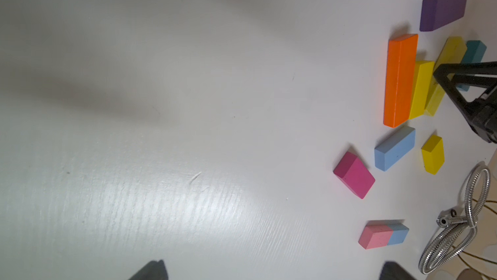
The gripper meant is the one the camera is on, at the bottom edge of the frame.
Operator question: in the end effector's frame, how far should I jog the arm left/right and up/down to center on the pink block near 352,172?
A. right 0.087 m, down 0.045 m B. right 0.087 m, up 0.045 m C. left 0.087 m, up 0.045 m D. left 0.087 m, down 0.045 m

A

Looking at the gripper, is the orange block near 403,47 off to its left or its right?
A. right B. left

A

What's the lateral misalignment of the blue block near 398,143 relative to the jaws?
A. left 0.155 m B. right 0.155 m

B

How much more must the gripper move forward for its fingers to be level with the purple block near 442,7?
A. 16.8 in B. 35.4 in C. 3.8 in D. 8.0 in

D

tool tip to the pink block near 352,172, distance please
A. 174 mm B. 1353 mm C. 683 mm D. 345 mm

A

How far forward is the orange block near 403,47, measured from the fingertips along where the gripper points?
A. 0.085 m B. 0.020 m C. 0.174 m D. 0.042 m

C

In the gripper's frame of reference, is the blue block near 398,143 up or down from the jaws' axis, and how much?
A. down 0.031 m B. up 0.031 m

A

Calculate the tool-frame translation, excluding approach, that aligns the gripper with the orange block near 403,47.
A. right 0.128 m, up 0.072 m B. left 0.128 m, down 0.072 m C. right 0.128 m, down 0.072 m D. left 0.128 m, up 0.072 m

A

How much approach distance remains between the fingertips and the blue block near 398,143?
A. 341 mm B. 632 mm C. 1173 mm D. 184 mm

D

